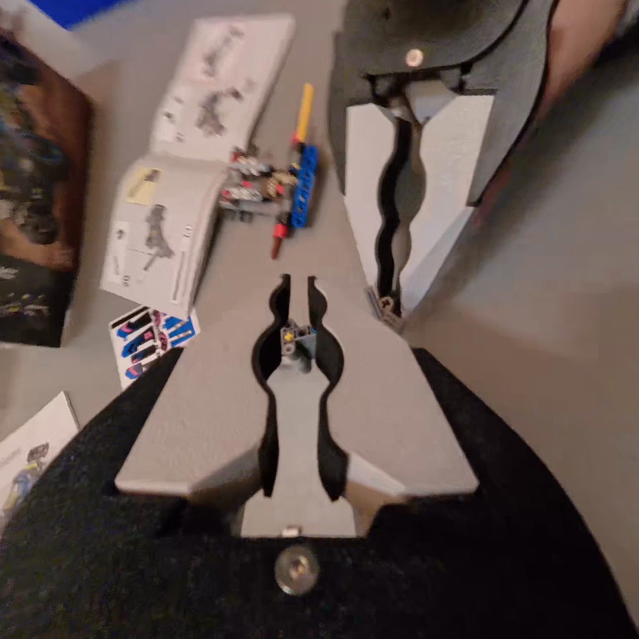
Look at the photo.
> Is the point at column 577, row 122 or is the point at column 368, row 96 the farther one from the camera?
point at column 577, row 122
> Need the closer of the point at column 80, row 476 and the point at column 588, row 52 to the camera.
point at column 80, row 476
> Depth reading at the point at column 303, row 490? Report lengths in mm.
234
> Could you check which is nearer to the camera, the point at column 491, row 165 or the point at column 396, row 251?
point at column 491, row 165
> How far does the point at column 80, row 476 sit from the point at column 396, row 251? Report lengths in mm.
213
